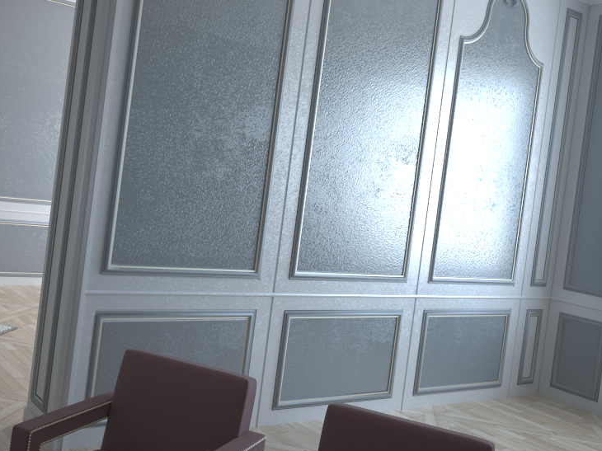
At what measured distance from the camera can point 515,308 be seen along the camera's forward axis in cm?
487

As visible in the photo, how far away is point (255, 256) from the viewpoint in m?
3.52

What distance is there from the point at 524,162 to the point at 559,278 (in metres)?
0.88

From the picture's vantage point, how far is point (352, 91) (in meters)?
3.77

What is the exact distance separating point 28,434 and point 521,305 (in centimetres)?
366

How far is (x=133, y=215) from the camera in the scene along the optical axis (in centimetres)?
309

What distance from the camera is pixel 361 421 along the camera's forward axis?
6.60ft

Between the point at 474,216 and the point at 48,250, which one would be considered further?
the point at 474,216

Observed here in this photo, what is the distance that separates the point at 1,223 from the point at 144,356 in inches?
178

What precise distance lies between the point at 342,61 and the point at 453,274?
4.97 ft

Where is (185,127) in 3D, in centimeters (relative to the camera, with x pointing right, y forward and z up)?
(-51, 320, 43)

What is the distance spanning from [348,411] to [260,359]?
1.63 meters

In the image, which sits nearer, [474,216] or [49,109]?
[474,216]

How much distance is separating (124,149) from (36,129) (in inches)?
147

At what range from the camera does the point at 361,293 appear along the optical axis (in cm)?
399

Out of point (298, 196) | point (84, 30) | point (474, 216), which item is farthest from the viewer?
point (474, 216)

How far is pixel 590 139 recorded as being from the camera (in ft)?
16.2

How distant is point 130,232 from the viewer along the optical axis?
310 centimetres

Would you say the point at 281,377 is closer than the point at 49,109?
Yes

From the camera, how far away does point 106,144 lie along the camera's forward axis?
9.77ft

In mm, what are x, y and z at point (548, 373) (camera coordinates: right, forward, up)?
(1667, 5082, -997)

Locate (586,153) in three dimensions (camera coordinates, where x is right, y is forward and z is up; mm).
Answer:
(1895, 4948, 480)

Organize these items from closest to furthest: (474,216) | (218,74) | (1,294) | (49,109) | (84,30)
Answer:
(84,30)
(218,74)
(474,216)
(1,294)
(49,109)
